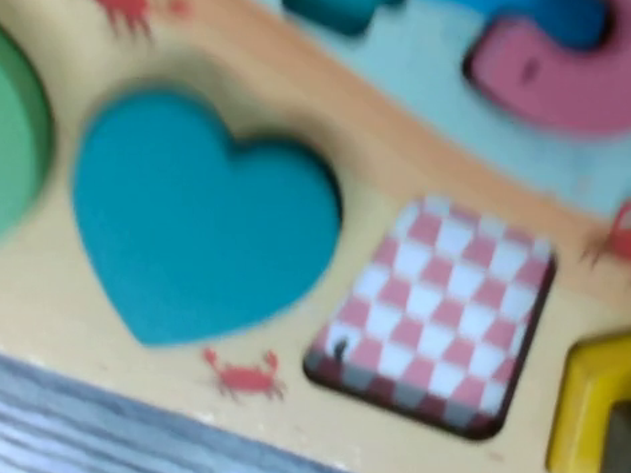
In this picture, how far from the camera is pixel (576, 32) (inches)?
Pixel (576, 32) sits about 3.9 in away.
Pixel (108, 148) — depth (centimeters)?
It's roughly 10.8 cm from the lens.
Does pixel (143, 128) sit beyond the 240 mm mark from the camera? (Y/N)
N
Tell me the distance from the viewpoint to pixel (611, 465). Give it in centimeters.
Its depth is about 10.8 cm.
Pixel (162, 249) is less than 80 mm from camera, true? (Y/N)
N
